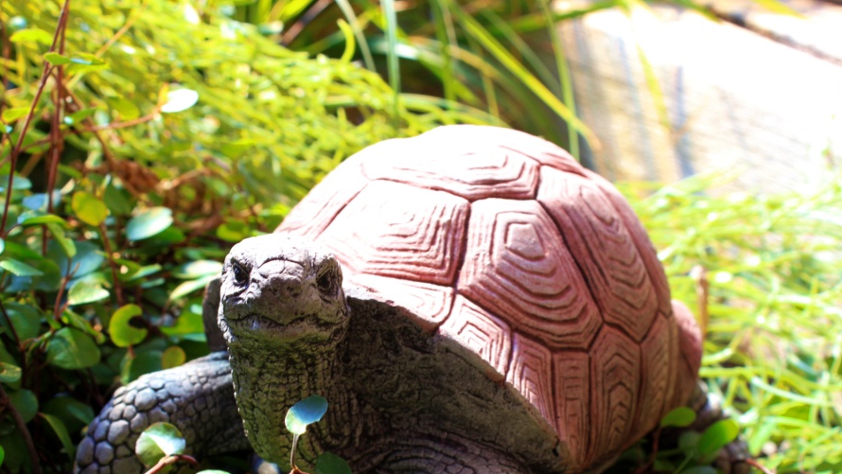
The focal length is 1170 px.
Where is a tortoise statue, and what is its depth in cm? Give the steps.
Position in the image: (439, 343)
Edges: (114, 396), (691, 324)
Span in pixels = √((691 - 114)² + (396 - 324)²) = 581 px
Real span ≈ 25.0 cm
Depth = focal length · real span / span in pixels = 1170 · 25.0 / 581 = 50.3 cm
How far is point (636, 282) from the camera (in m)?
0.555
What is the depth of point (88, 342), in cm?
54.5
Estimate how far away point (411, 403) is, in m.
0.502
